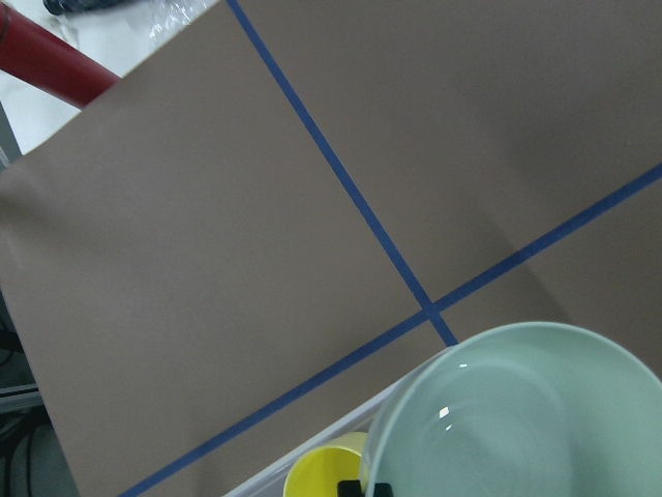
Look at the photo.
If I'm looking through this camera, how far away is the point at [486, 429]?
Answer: Approx. 0.217 m.
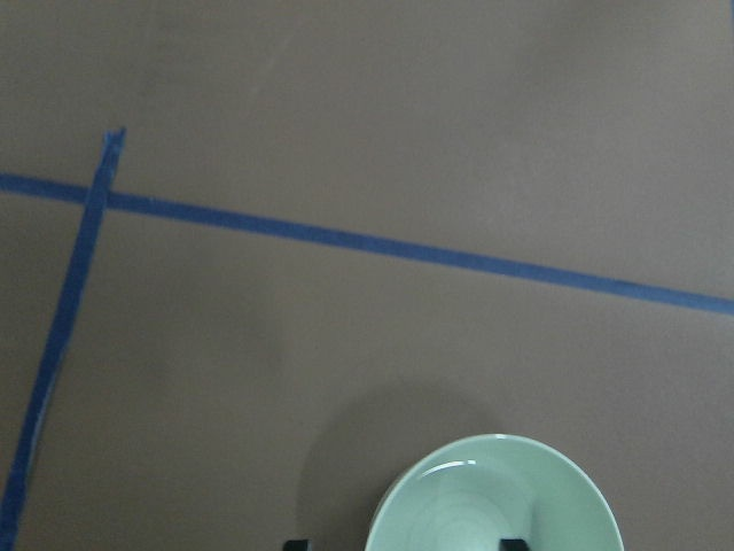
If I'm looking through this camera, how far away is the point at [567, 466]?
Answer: Approx. 0.253 m.
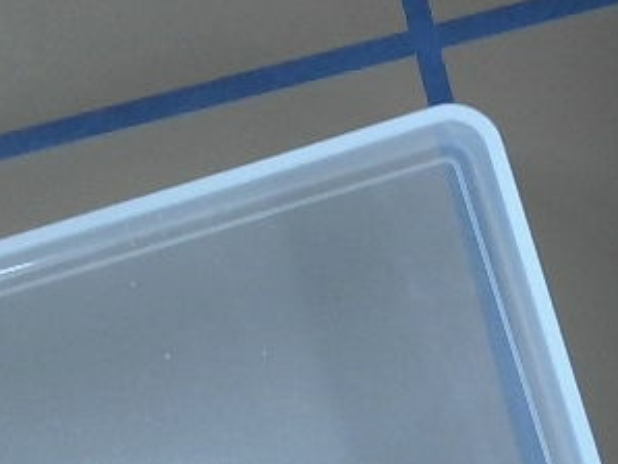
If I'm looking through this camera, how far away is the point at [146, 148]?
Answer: Approx. 0.380 m.
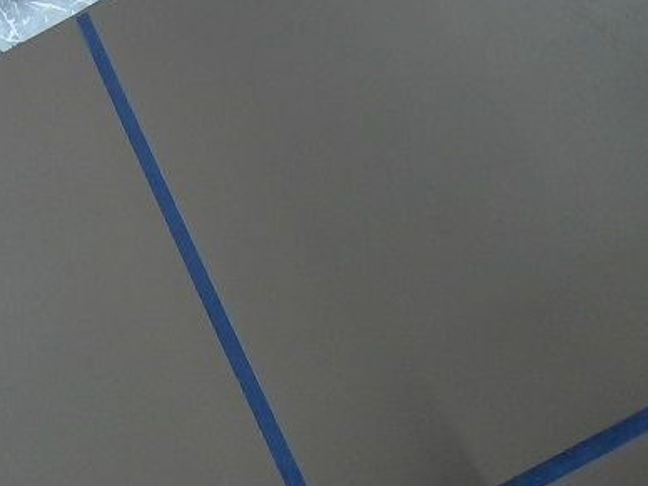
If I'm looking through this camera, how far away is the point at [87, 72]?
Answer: Approx. 0.516 m.
